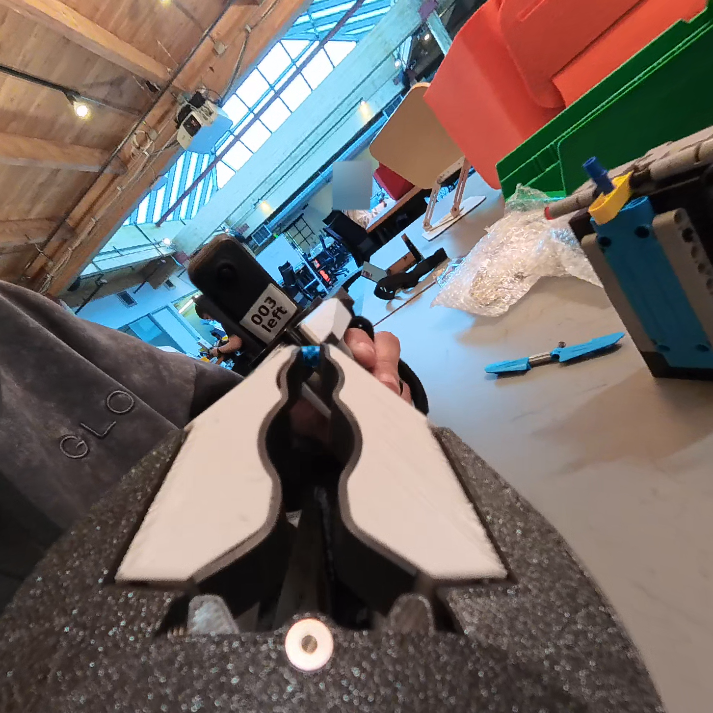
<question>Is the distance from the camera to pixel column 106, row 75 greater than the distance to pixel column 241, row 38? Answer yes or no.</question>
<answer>No.</answer>
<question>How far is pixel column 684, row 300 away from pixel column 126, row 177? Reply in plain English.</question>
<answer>It's about 5.70 m.</answer>
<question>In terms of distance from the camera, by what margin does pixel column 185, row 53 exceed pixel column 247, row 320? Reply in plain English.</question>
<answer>Looks like 4.06 m.</answer>
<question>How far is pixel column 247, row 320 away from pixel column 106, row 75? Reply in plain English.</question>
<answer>It's about 5.00 m.</answer>
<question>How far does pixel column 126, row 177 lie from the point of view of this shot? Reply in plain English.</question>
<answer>It's about 4.64 m away.</answer>
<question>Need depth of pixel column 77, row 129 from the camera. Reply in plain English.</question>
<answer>Around 4.00 m.</answer>
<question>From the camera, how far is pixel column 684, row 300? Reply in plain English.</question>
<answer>It's about 0.19 m away.</answer>
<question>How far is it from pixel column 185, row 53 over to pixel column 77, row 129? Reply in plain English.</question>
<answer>They're about 1.41 m apart.</answer>
